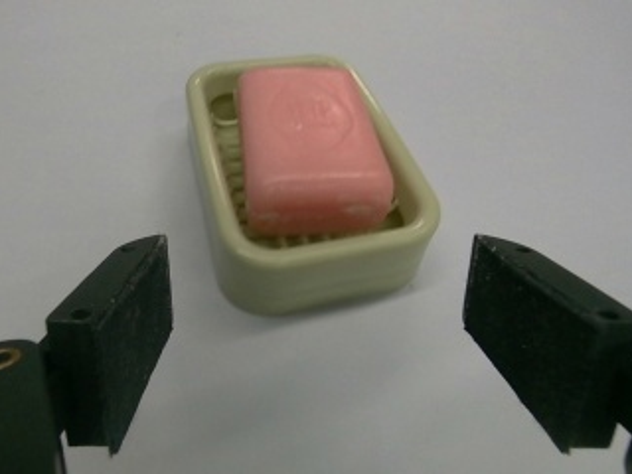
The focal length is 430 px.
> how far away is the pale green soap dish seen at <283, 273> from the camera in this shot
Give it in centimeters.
Roughly 14.6cm
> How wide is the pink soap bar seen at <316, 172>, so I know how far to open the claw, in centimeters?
Roughly 5.0cm
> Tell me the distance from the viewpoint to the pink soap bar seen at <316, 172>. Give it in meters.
Roughly 0.151m
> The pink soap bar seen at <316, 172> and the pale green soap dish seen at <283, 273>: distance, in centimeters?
Roughly 3.7cm
